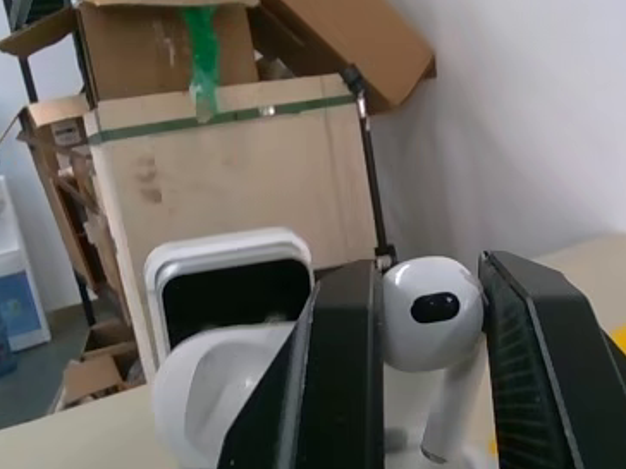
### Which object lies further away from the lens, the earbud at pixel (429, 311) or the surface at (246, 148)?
That would be the surface at (246, 148).

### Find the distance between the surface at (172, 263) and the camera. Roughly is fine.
205 mm.

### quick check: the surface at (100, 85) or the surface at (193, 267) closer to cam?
That's the surface at (193, 267).

